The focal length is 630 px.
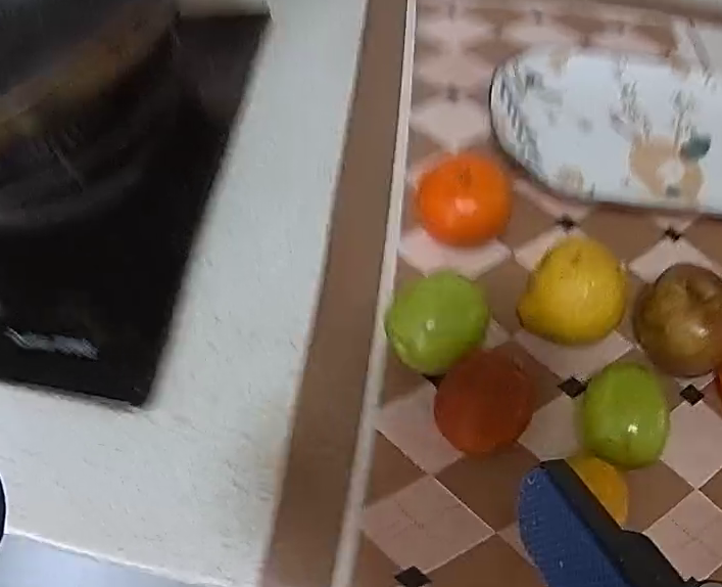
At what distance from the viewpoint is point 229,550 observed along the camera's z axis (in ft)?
1.023

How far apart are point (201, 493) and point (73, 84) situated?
0.240 metres

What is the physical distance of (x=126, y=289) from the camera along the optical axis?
0.395 meters

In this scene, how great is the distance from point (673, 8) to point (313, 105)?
1.295 feet

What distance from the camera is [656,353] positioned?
0.347m

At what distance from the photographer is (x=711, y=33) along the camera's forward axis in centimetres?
51.9

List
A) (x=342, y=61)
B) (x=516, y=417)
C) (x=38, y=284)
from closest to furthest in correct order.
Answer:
(x=516, y=417)
(x=38, y=284)
(x=342, y=61)

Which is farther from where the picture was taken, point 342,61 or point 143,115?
point 342,61

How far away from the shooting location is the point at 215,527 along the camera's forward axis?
319 mm

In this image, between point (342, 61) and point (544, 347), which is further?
point (342, 61)

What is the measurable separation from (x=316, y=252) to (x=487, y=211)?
0.114 meters

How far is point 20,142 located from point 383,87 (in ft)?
0.931

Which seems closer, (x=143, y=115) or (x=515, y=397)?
(x=515, y=397)

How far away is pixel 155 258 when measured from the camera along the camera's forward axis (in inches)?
16.05

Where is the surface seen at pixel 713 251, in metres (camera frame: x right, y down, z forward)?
(0.252, -0.028, 0.394)

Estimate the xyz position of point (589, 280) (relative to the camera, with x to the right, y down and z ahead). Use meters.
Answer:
(0.127, -0.006, 0.331)

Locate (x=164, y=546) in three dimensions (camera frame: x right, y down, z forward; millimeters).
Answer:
(-104, 140, 313)

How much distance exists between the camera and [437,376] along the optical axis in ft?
1.150

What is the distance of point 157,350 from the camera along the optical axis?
372 mm

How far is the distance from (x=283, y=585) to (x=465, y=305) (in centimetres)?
17.6

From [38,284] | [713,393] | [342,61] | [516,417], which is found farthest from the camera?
[342,61]

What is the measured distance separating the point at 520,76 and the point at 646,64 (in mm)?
116

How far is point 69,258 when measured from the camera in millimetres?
410
